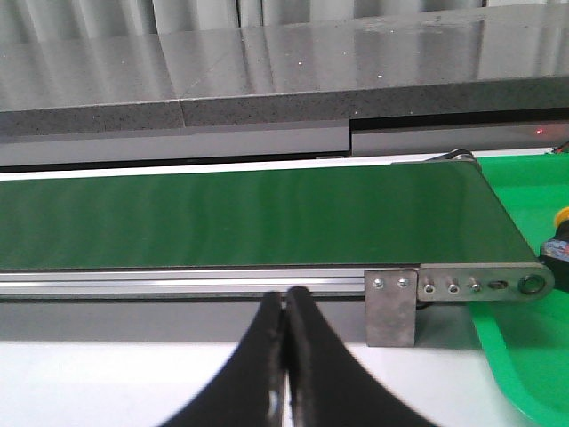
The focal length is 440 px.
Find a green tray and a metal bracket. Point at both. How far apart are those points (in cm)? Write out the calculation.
Green tray: at (520, 348), depth ≈ 30.5 cm
Metal bracket: at (391, 308), depth ≈ 30.2 cm
Gap across the image ≈ 9.3 cm
Depth gap = 30.5 − 30.2 = 0.3 cm
Distance = √(gap across the image² + depth gap²) = √(9.3² + 0.3²) = 9.3 cm
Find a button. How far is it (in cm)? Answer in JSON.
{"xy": [563, 217], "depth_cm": 39.4}
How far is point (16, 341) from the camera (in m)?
0.360
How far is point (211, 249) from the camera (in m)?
0.326
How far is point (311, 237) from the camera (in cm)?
32.6
